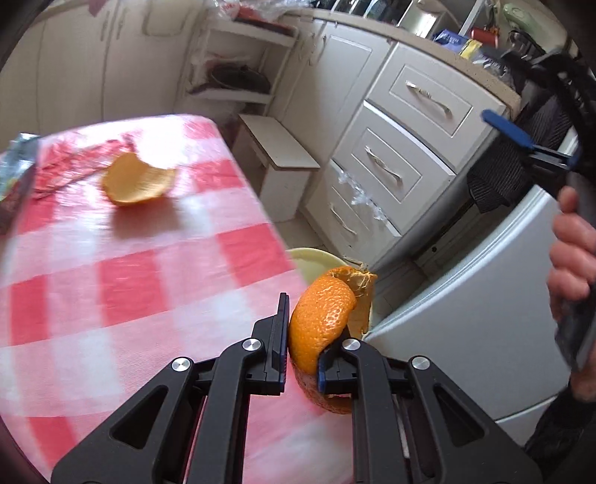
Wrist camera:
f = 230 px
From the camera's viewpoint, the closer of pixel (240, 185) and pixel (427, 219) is pixel (240, 185).
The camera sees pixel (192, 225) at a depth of 18.9 cm.
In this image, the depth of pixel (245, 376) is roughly 6.4 cm.
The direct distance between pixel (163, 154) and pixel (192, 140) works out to 5.3 cm.
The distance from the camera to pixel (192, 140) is 26.8 cm.
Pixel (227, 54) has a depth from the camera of 72.5 cm.
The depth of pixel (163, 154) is 23.1 cm.
